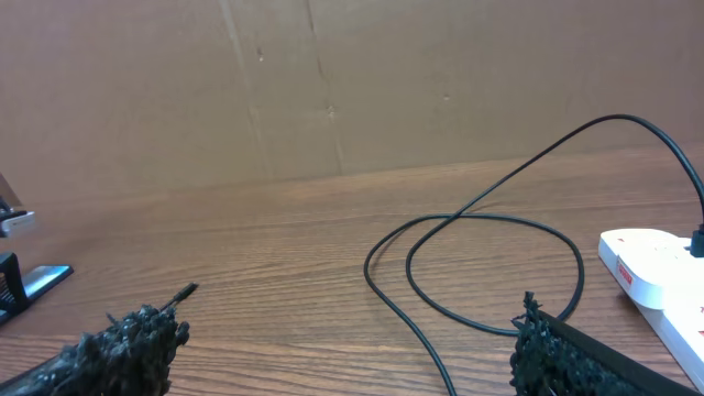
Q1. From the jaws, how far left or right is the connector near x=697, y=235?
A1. Right: 10 inches

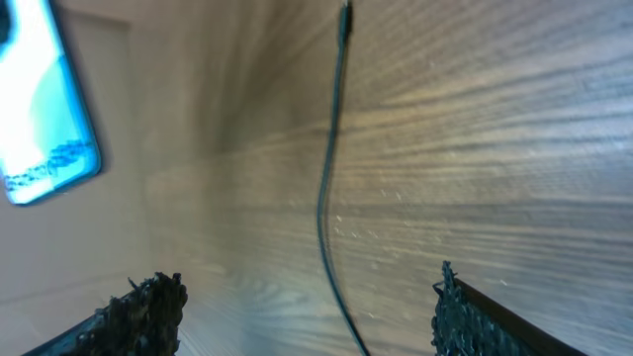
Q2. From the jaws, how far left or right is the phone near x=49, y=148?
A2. Left: 5 inches

